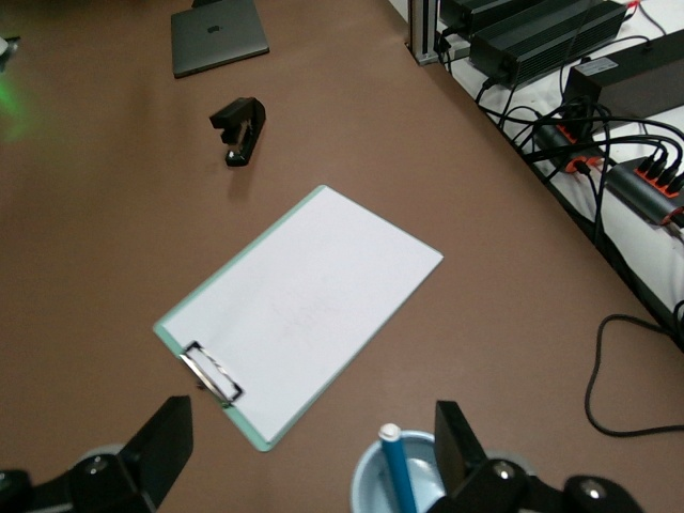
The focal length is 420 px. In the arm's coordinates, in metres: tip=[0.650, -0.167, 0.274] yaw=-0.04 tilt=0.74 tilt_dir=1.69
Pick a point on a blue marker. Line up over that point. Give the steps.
Blue marker: at (390, 433)
Going straight down, the gripper lands at: (365, 474)
Offset right in the image: about 0.022 m
Offset up in the image: about 0.023 m
Image right, in the arm's axes = (cos(yaw), sin(yaw)) = (cos(-0.04), sin(-0.04)) = (0.999, -0.040)
Image up, in the arm's axes = (-sin(yaw), cos(yaw)) = (0.040, 0.999)
Move = offset right * image right + offset up * image up = 0.022 * (0.999, -0.040) + 0.023 * (0.040, 0.999) = (0.023, 0.022) m
Goal = tip + move = (0.650, -0.167) + (0.023, 0.022) = (0.673, -0.145) m
Distance to move = sqrt(0.023^2 + 0.022^2) = 0.032 m
Lined up before the move (within 0.02 m)? 0.032 >= 0.02, so no
